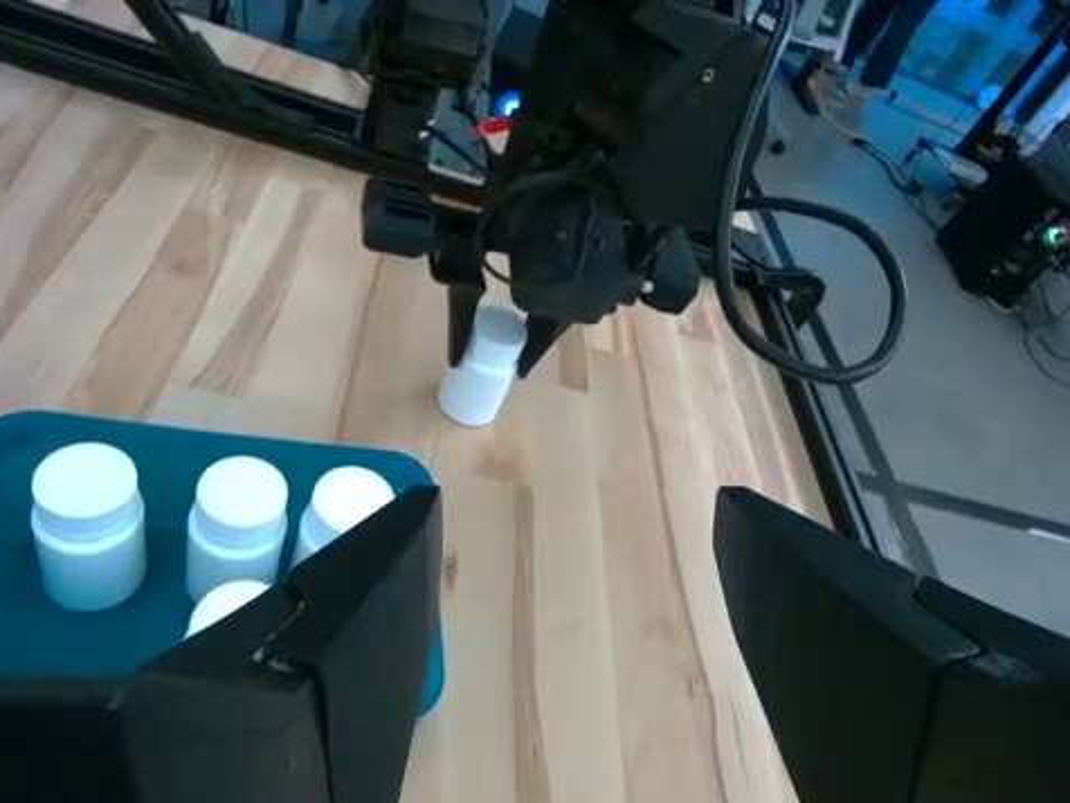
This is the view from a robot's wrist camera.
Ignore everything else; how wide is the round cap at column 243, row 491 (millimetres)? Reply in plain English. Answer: Side to side, the width of the round cap at column 243, row 491 is about 35 mm.
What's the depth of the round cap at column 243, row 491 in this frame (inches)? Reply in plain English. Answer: The estimated depth of the round cap at column 243, row 491 from the camera is 11.9 in.
